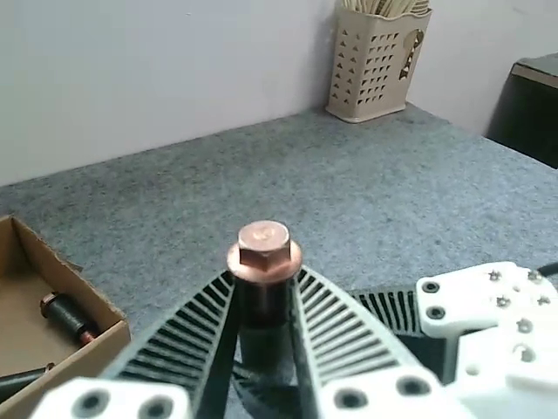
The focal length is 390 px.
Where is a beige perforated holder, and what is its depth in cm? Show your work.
Location: (377, 57)
Opposite edges: (370, 118), (384, 17)
Size in pixels = sqrt((384 - 370)**2 + (118 - 17)**2) = 102 px
Physical size ~ 15.6 cm
Distance from the camera = focal length * physical size / size in pixels = 390 * 15.6 / 102 = 59.6 cm
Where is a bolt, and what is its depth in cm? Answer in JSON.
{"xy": [264, 248], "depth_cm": 10.4}
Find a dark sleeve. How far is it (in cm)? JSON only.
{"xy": [262, 318], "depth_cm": 11.5}
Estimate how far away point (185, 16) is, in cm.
45.9
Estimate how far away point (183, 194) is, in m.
0.440
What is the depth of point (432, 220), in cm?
44.7
